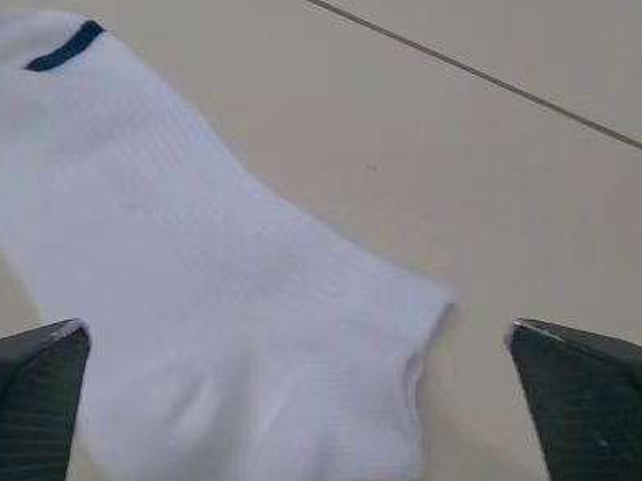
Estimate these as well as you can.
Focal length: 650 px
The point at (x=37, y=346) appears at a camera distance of 8 centimeters.
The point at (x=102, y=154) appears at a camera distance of 21 centimeters.
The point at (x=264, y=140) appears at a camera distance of 22 centimeters.
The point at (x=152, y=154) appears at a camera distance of 21 centimeters.
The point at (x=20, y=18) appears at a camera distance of 26 centimeters.
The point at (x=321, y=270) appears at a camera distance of 19 centimeters.
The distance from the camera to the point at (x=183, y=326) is 17 centimeters.
